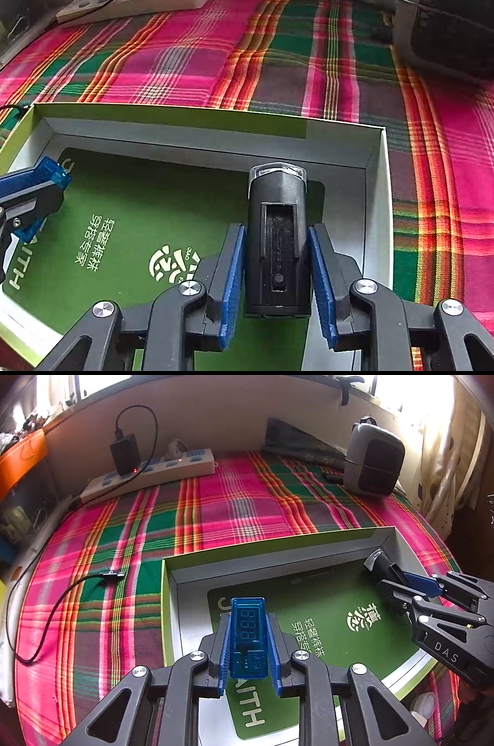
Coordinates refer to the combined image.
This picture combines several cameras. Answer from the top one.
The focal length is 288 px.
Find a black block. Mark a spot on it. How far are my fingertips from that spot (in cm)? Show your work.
Where the fingertips would meet: pixel (276, 240), depth ≈ 12.9 cm
Black block: pixel (278, 244), depth ≈ 10.8 cm
Ahead = object depth − fingertip depth = 10.8 − 12.9 = -2.1 cm
Right of the fingertips ≈ 0.1 cm
Down from the fingertips ≈ -0.4 cm
Total distance = √(ahead² + right² + down²) = √((-2.1)² + 0.1² + (-0.4)²) = 2.1 cm
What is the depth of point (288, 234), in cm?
11.0
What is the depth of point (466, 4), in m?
0.16
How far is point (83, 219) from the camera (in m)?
0.14
